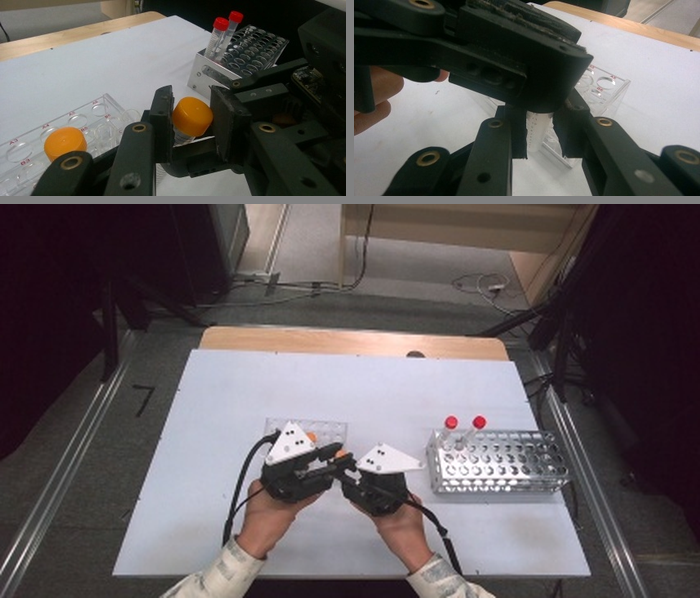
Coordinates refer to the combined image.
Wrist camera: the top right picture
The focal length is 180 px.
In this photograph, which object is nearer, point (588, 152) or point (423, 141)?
point (588, 152)

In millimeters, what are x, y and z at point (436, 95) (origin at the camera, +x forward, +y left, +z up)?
(276, 140, 3)

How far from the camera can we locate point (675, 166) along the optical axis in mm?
65

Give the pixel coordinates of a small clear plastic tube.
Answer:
[536,131]

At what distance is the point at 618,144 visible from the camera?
0.239ft

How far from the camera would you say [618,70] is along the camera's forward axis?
29.1 centimetres

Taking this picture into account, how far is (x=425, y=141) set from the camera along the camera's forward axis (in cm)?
22.1

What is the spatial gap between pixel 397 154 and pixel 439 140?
4.9cm

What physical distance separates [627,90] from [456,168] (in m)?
0.26

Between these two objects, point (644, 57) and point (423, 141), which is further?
point (644, 57)

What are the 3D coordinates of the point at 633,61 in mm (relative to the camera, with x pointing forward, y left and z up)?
(303, -184, 62)

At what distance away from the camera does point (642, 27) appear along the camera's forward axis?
423mm

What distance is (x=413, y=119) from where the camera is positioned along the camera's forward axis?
0.25 m

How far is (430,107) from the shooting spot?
259 millimetres

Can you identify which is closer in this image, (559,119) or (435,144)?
(559,119)

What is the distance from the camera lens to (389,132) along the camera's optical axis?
0.765 ft

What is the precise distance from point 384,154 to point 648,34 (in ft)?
1.74

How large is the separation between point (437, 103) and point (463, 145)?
9.0 centimetres
